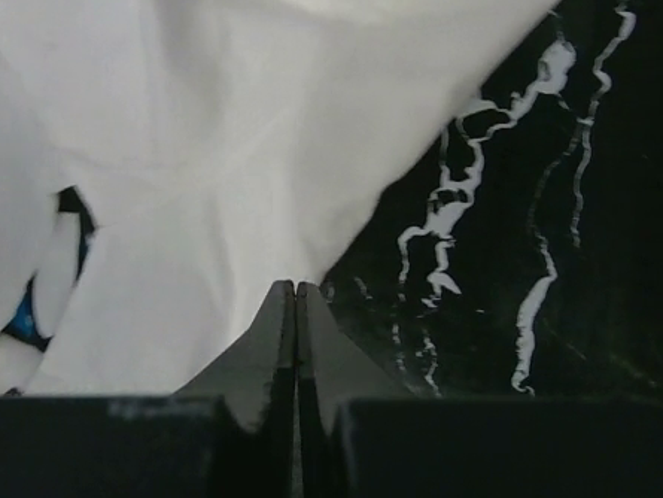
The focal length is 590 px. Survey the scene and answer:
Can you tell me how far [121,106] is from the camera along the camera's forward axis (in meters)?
0.257

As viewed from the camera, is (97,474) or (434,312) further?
(434,312)

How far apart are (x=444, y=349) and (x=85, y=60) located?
20.6cm

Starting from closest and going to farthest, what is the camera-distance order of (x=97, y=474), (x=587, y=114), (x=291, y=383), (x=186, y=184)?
(x=97, y=474)
(x=291, y=383)
(x=587, y=114)
(x=186, y=184)

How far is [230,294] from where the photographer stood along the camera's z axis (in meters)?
0.258

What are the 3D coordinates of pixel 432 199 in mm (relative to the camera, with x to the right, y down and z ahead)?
(42, -21, 243)

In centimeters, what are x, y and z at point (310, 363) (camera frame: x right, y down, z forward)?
(-0.3, 1.8, 9.4)

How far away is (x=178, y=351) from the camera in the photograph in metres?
0.266

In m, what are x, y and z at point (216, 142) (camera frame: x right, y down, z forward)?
(-0.051, -0.047, 0.253)

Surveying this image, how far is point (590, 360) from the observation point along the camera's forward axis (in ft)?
0.786

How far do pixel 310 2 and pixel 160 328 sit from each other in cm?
15.9

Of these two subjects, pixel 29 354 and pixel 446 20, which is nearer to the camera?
pixel 446 20

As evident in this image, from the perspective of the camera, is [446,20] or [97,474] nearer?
[97,474]

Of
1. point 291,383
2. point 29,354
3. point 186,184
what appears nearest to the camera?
point 291,383

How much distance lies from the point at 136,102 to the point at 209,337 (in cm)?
11.1

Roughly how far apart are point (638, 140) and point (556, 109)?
3.2cm

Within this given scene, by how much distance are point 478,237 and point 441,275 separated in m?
0.022

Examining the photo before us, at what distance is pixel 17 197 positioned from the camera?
274 mm

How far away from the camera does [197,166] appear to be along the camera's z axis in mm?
256

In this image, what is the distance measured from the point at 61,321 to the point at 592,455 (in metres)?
0.286

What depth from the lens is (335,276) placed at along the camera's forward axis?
0.834 ft

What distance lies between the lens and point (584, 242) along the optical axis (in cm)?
23.4

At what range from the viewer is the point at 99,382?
0.904 feet
